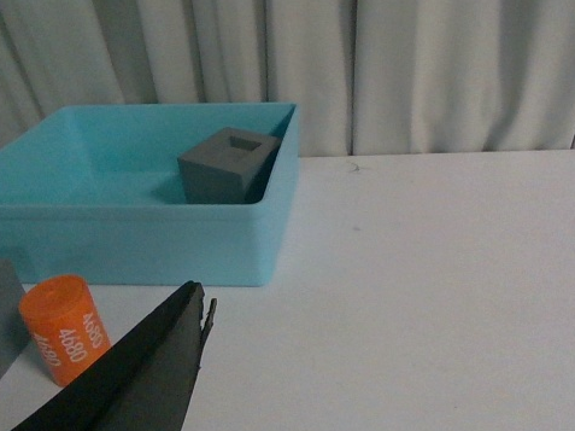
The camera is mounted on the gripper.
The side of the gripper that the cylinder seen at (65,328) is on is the left.
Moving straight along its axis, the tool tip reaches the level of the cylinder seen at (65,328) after 17.1 cm.
